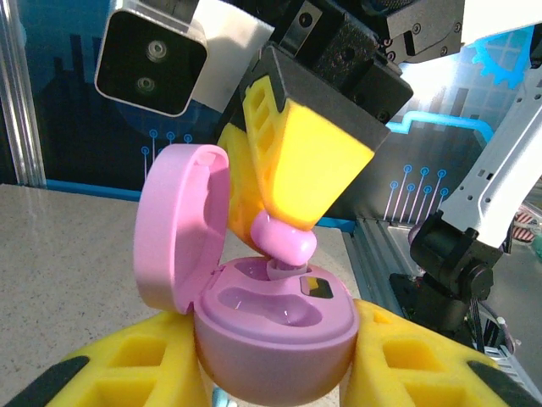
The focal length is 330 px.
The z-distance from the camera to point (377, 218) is 73.2 cm.
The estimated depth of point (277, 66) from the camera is 11.4 cm.
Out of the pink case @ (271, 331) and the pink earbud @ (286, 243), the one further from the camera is the pink earbud.
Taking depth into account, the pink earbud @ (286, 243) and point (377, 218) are 68.0 cm apart.
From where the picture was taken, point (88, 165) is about 72.3 cm away.
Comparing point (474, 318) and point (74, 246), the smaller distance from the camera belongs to point (474, 318).
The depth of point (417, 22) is 20.2 cm.
